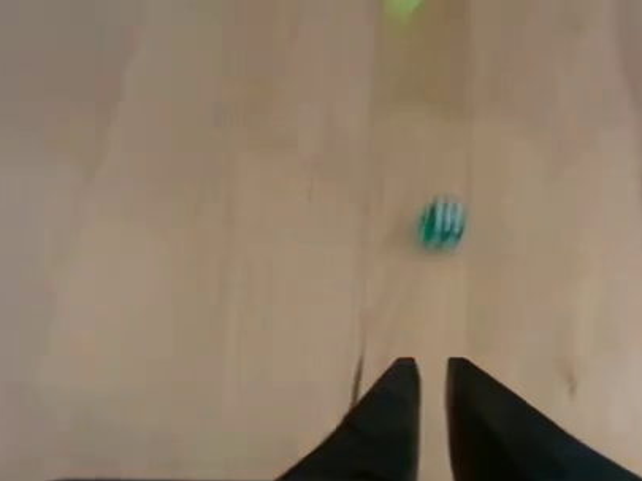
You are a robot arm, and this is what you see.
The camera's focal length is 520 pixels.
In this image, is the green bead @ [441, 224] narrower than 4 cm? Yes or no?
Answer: Yes.
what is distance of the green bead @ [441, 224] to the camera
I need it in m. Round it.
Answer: Roughly 0.21 m from the viewpoint.
